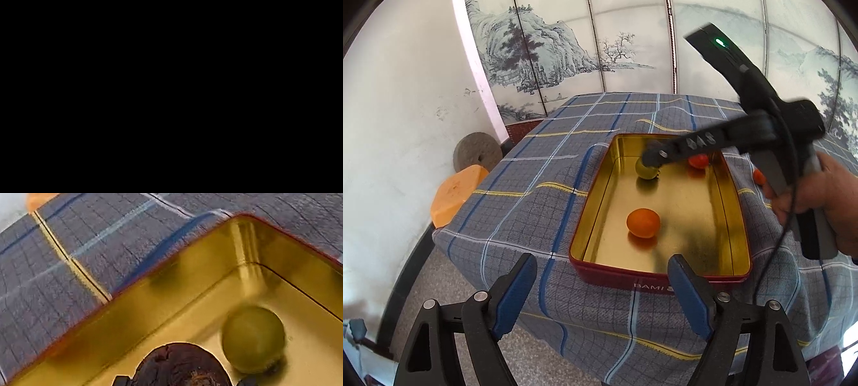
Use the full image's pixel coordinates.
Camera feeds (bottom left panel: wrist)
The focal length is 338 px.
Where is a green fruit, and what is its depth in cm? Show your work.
Position in the image: (253, 340)
Opposite edges: (221, 341), (286, 338)
Span in the image = sqrt((286 - 221)^2 + (341 - 338)^2) = 65 px
True span: about 3.6 cm
Distance = focal length * true span / span in the image = 338 * 3.6 / 65 = 18.7 cm
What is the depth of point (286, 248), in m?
0.192
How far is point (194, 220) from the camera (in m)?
0.254
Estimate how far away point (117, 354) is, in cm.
21.8
